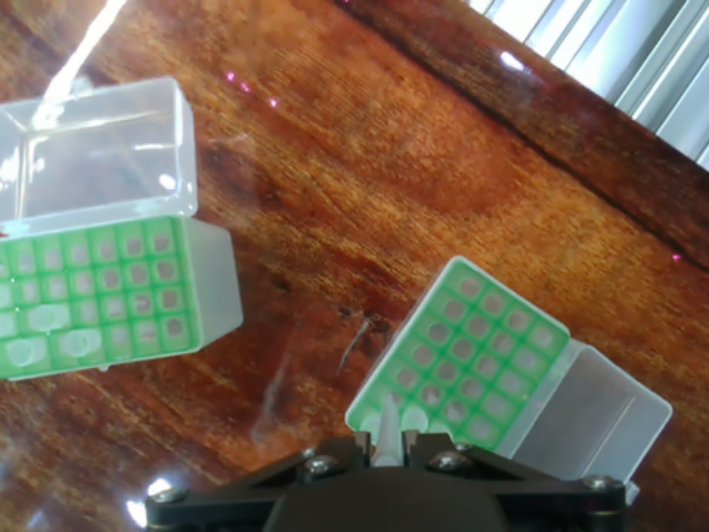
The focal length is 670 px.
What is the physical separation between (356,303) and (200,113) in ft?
0.652

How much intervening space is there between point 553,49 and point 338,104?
178 millimetres

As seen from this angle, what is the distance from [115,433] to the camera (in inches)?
21.83

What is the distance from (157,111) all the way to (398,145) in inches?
7.23

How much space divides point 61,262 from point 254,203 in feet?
0.548

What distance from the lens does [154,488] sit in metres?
0.552

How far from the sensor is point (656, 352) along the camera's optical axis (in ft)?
1.711

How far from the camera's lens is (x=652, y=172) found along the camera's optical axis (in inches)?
20.49

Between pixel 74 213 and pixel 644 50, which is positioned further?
pixel 644 50

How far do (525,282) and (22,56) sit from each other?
17.46 inches

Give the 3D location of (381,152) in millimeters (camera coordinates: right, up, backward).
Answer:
(22, 91, -537)

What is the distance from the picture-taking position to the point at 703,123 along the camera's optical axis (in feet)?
1.702

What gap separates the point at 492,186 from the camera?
1.737 feet

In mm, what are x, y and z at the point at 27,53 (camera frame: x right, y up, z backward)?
(-263, 171, -557)

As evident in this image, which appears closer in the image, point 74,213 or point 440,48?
point 74,213

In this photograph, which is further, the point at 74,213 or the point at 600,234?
the point at 600,234

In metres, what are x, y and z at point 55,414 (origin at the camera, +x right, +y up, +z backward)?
(-0.240, -0.119, -0.558)

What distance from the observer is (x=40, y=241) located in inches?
16.49

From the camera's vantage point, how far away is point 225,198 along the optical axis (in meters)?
0.547

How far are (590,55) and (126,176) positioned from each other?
0.372 meters

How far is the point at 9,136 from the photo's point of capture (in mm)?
462
